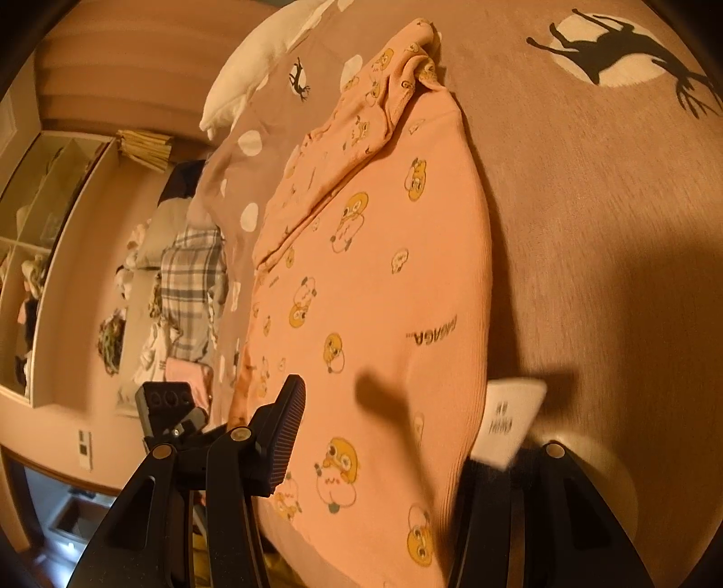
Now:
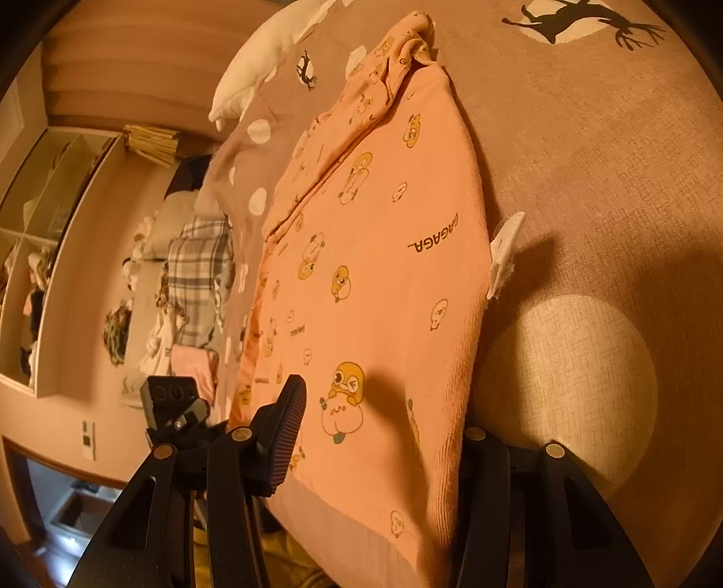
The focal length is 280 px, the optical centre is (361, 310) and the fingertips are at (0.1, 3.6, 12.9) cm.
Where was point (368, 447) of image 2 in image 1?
[361, 524]
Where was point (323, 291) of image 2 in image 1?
[315, 352]
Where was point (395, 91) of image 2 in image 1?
[396, 120]
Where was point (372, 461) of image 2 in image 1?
[366, 540]
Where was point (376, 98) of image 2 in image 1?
[373, 125]
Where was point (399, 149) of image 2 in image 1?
[399, 199]
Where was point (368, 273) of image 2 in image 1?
[362, 352]
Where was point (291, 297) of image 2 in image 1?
[282, 342]
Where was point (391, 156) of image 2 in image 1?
[390, 206]
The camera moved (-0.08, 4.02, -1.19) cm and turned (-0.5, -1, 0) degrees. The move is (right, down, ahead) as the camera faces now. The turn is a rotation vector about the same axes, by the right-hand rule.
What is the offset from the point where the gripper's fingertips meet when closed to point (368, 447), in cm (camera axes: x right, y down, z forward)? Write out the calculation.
In image 1: (361, 524)
Lens distortion: too large to triangulate
Depth by eye ≈ 12.2 cm
Right of the camera ≈ 0.4 cm
Down from the camera ≈ 6.5 cm
From the fingertips = (right, down, depth) - fingertips = (0.4, 6.5, 12.2) - (0.1, 3.6, 12.9) = (0.3, 2.9, -0.7) cm
Between the fingers? no
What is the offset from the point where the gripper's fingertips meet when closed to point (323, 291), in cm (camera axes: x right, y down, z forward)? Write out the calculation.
In image 1: (315, 352)
Lens distortion: small
With the camera's turn undone = (315, 352) rotated by (0.5, 1, 0) degrees = (320, 349)
Parallax in y = 349 - 291 = 58 px
Pixels from centre = 349 - 310 = 39 px
Depth = (focal length × move down - pixels from centre × move ahead) / parallax = (280 × 4.02 - 39 × (-1.19)) / 58 = (1125.6 - (-46.41)) / 58 = 1172.01 / 58 = 20.2 cm
Right of the camera = (x - centre x) × depth / focal length = (323 - 361) × 20.2 / 280 = -2.7 cm
Down from the camera = (y - centre y) × depth / focal length = (291 - 310) × 20.2 / 280 = -1.4 cm
From the fingertips = (right, down, depth) - fingertips = (-2.7, -1.4, 20.2) - (0.1, 3.6, 12.9) = (-2.8, -5.0, 7.3) cm
Between the fingers? no
